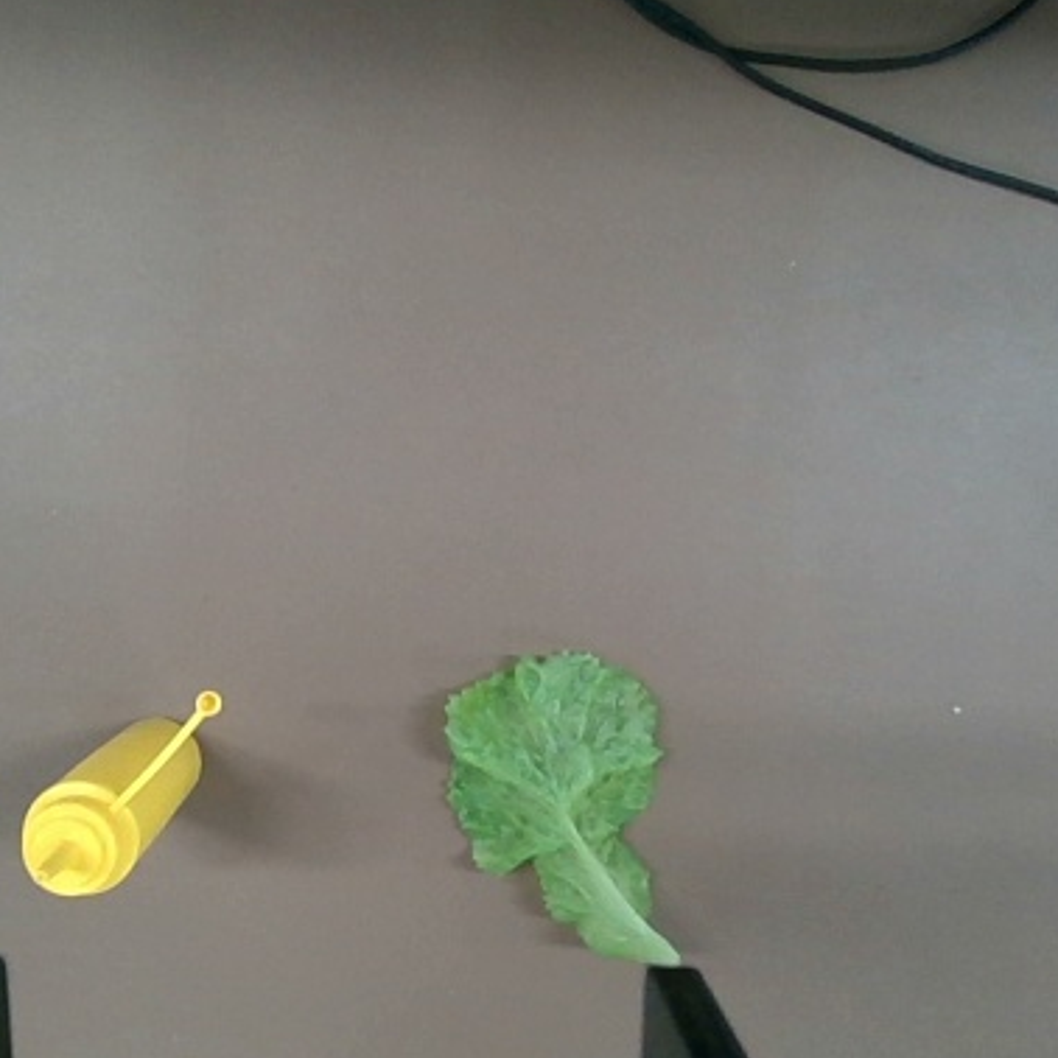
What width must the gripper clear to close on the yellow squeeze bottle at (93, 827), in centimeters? 4.3 cm
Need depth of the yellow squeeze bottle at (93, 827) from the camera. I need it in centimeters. 42.6 cm
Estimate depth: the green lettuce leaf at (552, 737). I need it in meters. 0.557 m
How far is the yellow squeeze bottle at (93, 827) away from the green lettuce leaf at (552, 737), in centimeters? 23.8 cm
